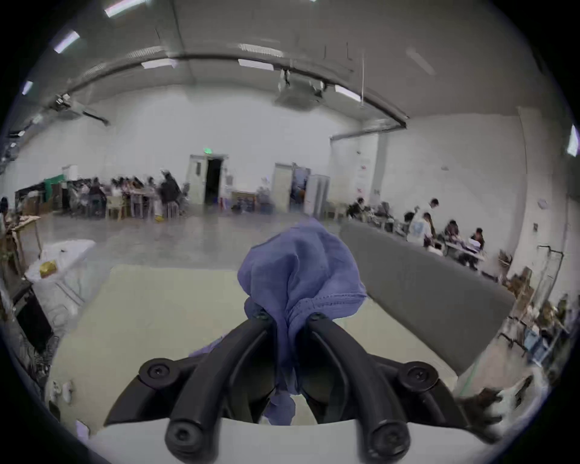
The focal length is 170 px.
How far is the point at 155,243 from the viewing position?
238.5 centimetres

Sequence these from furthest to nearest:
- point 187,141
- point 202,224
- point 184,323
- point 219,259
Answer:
1. point 187,141
2. point 202,224
3. point 219,259
4. point 184,323

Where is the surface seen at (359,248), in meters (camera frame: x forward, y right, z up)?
(1.258, 0.533, -0.121)

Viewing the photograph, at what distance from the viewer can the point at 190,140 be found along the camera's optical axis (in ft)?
17.58

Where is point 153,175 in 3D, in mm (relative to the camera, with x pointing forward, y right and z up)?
(5181, -5438, 2291)

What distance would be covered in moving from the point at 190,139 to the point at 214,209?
3110mm

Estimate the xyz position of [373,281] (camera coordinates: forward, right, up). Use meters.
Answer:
(1.100, 0.594, -0.351)

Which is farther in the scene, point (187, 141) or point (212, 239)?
point (187, 141)

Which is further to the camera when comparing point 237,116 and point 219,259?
point 237,116

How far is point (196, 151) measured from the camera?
5630 millimetres

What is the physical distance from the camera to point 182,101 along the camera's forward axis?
461.4 centimetres

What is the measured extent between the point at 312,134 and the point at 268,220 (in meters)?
4.91

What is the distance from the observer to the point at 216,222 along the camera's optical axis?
4.19 metres

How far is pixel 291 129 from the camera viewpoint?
21.915 feet

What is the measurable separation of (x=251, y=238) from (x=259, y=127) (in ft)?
17.26

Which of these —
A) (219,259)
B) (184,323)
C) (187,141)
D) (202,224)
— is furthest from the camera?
(187,141)

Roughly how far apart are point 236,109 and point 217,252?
6.22m

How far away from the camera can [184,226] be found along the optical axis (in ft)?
11.28

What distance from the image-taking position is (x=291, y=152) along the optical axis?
7057mm

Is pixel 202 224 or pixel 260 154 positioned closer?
pixel 202 224

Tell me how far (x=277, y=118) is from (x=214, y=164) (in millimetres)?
3300

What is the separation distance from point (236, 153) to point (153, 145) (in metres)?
3.58

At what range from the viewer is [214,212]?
5163mm
